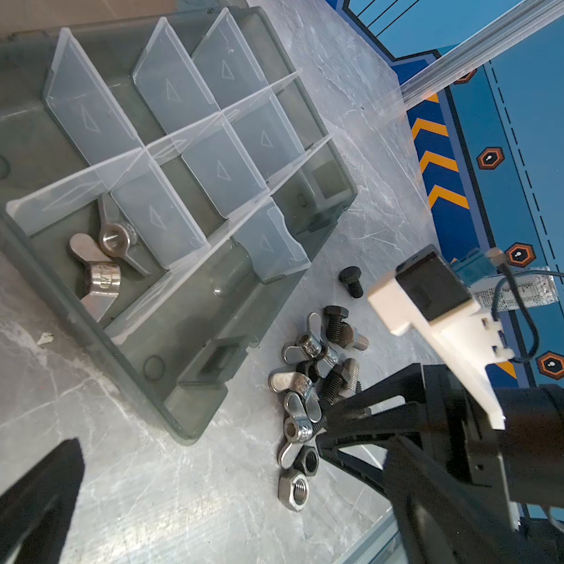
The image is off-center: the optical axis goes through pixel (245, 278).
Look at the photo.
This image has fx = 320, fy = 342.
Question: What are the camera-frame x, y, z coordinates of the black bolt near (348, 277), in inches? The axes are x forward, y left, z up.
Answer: [14.5, -5.2, 0.0]

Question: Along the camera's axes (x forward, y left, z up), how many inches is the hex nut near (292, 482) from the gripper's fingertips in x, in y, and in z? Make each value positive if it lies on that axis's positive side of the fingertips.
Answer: [5.9, -1.8, -3.9]

